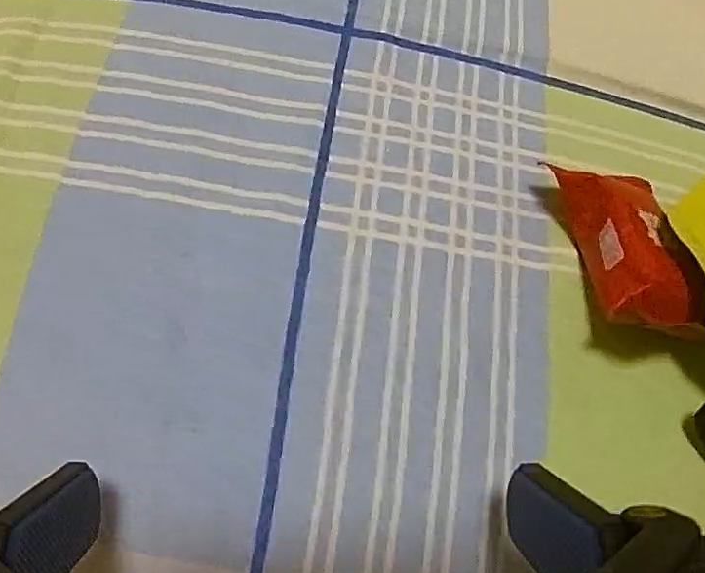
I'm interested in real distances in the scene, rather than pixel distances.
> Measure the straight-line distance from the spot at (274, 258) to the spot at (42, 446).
~8.1 cm.
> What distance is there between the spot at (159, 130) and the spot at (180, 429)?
~9.2 cm.
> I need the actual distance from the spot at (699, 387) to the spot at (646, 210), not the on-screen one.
~5.8 cm.
